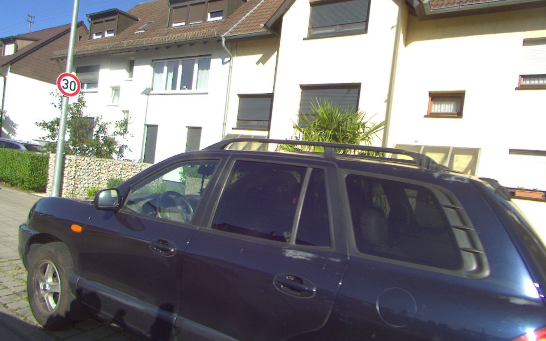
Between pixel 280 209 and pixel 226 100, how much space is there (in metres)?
12.8

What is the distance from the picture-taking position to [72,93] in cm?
934

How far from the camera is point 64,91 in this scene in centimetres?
916

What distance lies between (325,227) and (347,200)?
1.69m

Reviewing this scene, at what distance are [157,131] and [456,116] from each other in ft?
39.6

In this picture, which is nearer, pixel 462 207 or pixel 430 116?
pixel 462 207

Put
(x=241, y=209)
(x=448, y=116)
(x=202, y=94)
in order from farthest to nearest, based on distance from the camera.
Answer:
(x=202, y=94) > (x=448, y=116) > (x=241, y=209)

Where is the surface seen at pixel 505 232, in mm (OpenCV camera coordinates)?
(972, 251, 1500)

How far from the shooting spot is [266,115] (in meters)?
13.6

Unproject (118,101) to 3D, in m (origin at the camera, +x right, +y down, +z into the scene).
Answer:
(-7.74, -3.34, 17.92)

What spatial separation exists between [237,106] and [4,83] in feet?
66.8

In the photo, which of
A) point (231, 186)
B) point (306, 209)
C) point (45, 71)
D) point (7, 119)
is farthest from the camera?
point (45, 71)

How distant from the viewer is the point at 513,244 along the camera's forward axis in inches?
57.2

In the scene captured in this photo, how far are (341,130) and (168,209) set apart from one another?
455 centimetres

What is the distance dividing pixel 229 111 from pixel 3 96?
20135 mm

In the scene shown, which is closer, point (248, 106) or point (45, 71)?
point (248, 106)

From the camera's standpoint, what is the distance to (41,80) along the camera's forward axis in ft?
85.8

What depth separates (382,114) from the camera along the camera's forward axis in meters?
10.2

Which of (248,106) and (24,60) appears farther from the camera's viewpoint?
(24,60)

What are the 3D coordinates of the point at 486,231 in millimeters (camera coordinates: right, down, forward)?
(903, 250, 1517)

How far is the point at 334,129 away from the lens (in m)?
6.78

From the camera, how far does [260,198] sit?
215cm

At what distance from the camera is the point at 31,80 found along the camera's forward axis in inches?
1009
